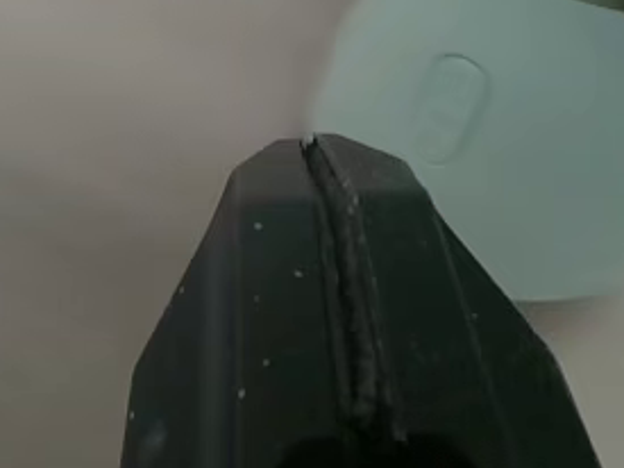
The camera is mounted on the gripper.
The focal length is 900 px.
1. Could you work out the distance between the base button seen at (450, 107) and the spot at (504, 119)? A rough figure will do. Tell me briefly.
~1 centimetre
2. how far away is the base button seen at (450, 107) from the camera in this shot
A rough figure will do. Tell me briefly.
About 17 centimetres from the camera.
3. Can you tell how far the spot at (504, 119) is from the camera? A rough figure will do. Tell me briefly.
Looks like 17 centimetres.
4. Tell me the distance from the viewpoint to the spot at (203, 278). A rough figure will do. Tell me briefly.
Maybe 7 centimetres.
